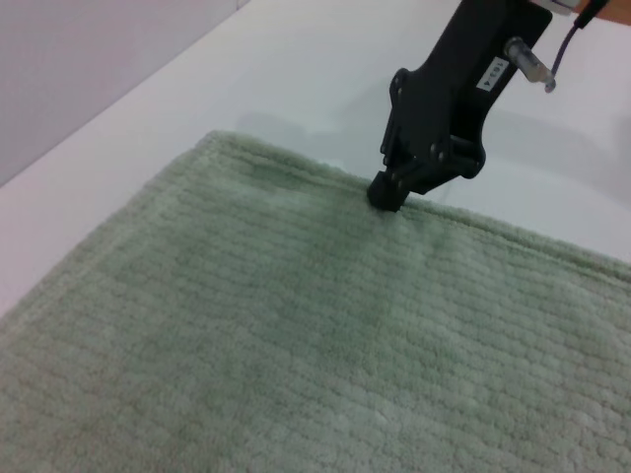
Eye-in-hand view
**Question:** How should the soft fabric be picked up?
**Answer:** Pinch it firmly by its hemmed edge and lift slowly so it doesn't slip.

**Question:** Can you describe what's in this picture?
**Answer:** A black robot gripper is at the edge of a soft, textured green cloth lying on a white surface.

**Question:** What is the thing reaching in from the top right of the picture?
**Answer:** A black robot gripper

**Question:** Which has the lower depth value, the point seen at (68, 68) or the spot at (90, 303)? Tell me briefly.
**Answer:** The nearer one is the spot at (90, 303).

